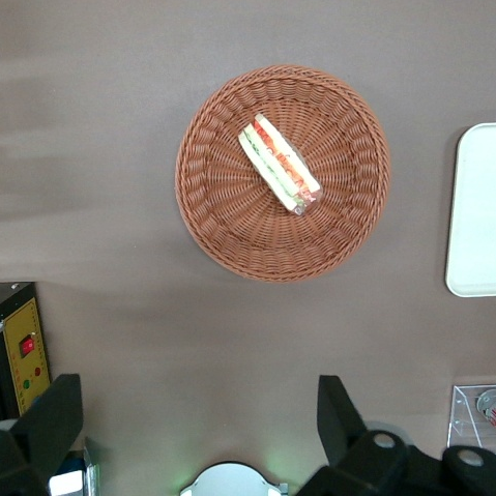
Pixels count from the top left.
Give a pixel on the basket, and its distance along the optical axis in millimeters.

(209, 196), 599 mm

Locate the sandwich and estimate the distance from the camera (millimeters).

(280, 165), 507 mm

